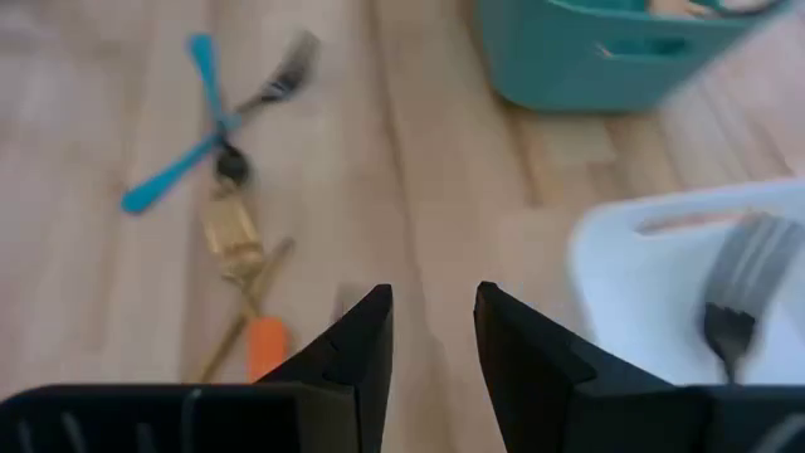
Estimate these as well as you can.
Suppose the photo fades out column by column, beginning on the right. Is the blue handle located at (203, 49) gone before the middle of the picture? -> No.
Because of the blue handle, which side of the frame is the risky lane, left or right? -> Left.
